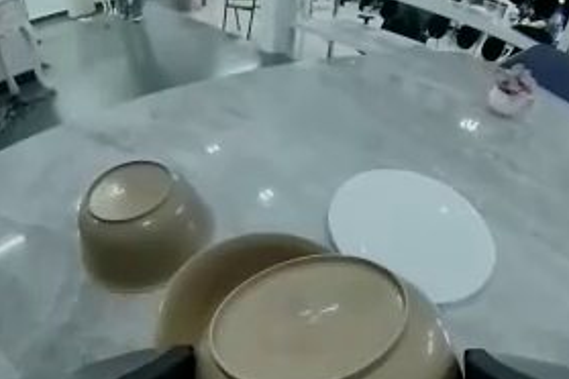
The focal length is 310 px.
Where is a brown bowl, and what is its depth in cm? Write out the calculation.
Location: (196, 288)
Edge pixels: (157, 326), (290, 234)
Apparent size = √((290 − 157)² + (326 − 234)²) = 162 px
Actual size ≈ 9.3 cm
Distance from the camera = focal length × actual size ÷ apparent size = 310 × 9.3 ÷ 162 = 17.8 cm
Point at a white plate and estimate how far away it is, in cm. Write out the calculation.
Location: (400, 221)
Edge pixels: (340, 189), (491, 271)
Apparent size = √((491 − 340)² + (271 − 189)²) = 172 px
Actual size ≈ 15.3 cm
Distance from the camera = focal length × actual size ÷ apparent size = 310 × 15.3 ÷ 172 = 27.6 cm
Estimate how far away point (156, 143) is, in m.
0.326
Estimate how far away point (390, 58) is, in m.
0.656
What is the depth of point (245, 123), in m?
0.376
